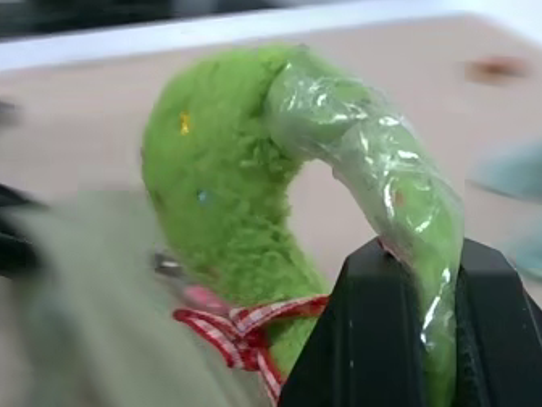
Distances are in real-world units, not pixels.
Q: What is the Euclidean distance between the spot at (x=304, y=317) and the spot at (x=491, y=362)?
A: 2.6 in
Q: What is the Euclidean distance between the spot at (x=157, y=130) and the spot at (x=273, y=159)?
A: 1.5 in
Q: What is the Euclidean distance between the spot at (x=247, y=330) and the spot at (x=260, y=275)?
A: 0.5 in
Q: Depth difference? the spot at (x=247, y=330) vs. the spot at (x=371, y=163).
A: 1.9 in
